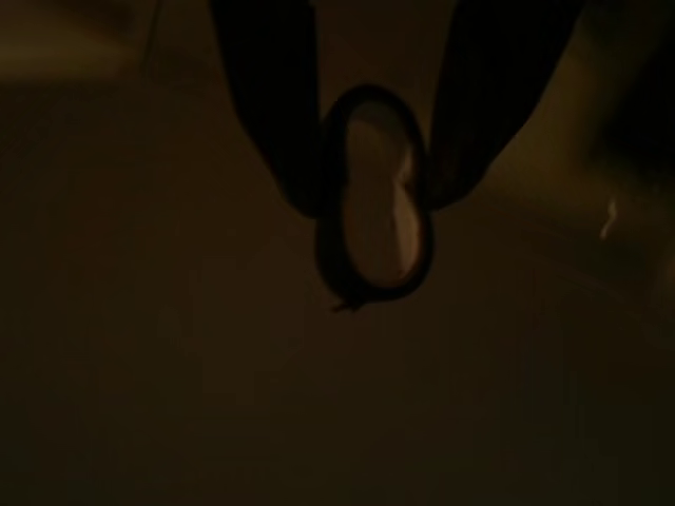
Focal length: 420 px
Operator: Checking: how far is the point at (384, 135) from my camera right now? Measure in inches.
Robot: Approx. 3.7 in.
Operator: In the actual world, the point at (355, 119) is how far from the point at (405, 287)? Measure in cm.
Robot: Approx. 4.1 cm.
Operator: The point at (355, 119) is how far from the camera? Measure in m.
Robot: Approx. 0.098 m.
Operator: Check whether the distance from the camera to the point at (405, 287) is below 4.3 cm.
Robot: No.
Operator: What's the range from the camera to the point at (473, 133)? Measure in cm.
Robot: Approx. 7.4 cm.
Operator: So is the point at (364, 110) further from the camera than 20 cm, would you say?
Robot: No.
